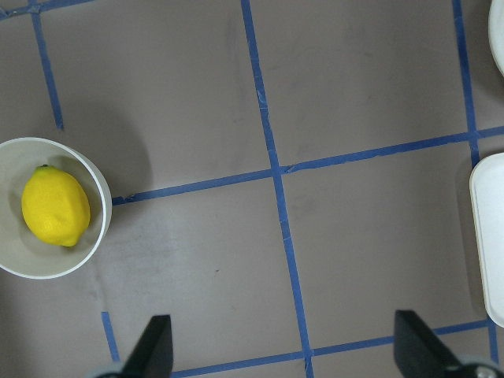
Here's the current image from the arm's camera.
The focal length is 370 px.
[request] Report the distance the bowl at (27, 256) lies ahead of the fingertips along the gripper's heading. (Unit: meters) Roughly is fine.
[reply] 0.24 meters
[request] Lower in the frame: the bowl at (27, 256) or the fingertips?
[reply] the fingertips
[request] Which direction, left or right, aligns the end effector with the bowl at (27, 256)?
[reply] left
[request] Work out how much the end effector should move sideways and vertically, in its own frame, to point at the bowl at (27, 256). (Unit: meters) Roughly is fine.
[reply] left: 0.27 meters; down: 0.05 meters
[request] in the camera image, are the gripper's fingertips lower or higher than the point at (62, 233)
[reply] lower
